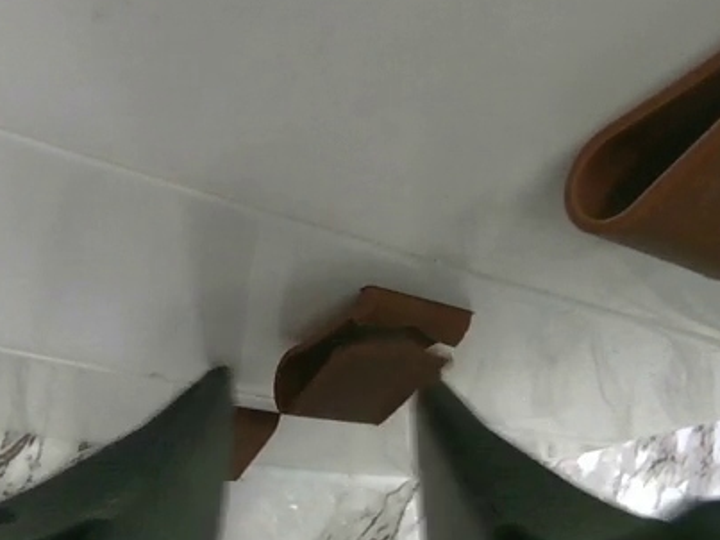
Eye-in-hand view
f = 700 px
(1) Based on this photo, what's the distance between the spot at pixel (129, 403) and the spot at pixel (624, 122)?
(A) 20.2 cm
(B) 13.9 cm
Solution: B
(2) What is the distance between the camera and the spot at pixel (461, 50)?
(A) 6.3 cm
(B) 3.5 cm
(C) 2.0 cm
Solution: A
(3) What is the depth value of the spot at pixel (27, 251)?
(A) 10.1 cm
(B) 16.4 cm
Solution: A
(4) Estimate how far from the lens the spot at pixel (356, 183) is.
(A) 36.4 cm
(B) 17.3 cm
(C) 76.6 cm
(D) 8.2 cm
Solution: D
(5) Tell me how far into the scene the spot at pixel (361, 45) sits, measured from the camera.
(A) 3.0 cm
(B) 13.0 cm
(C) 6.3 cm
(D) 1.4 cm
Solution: C
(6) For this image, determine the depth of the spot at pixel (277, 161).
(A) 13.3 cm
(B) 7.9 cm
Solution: B
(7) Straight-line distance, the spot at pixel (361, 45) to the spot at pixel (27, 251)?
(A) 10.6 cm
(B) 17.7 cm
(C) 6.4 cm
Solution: C
